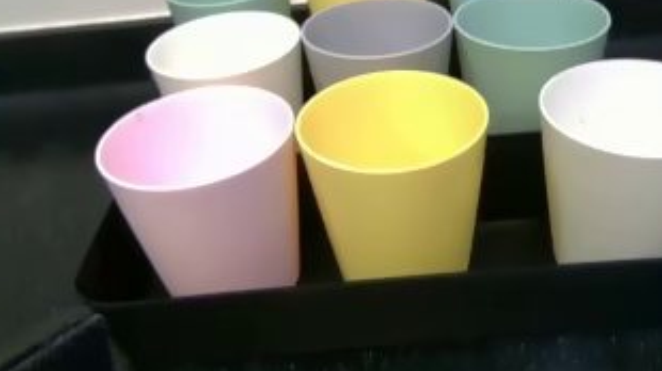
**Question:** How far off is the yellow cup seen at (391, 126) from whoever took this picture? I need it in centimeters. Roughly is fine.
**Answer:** about 33 cm

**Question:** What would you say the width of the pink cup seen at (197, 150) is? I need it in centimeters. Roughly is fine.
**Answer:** about 7 cm

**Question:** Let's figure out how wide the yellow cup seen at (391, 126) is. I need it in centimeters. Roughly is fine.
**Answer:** about 7 cm

